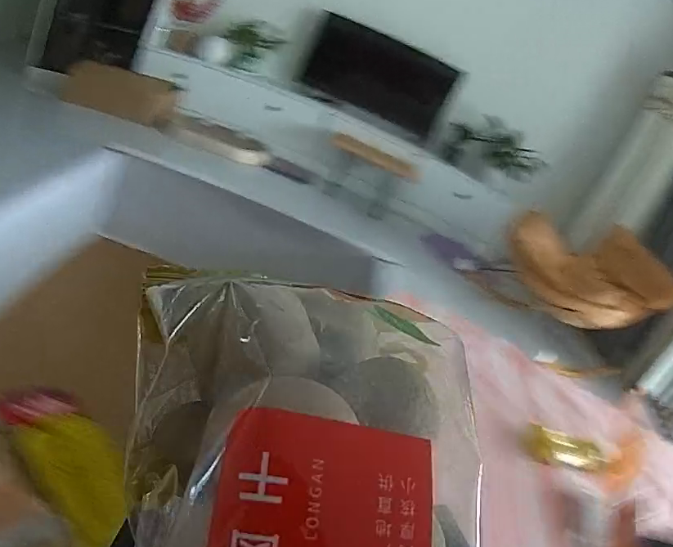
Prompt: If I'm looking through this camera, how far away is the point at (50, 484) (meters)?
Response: ~0.212 m

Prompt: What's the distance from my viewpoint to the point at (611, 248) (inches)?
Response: ~95.1 in

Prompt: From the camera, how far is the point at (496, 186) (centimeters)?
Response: ~297.3 cm

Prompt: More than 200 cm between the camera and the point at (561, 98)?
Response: Yes

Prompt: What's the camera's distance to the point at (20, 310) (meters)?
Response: ~0.348 m

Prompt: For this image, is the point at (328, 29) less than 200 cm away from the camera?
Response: No

